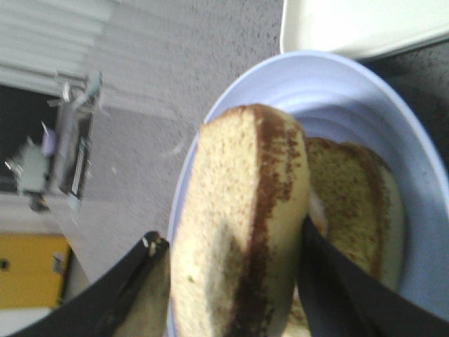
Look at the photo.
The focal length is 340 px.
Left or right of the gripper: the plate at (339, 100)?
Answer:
Easy: right.
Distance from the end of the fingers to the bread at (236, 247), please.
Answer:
My estimate: 0.011 meters.
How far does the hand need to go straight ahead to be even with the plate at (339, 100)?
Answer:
Around 0.085 meters to go.
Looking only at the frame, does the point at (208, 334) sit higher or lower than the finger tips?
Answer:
The point at (208, 334) is lower in the frame.
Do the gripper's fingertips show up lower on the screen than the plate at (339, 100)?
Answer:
Yes.
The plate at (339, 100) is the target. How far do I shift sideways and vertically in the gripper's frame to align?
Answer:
It's 0.058 meters to the right and 0.036 meters up.
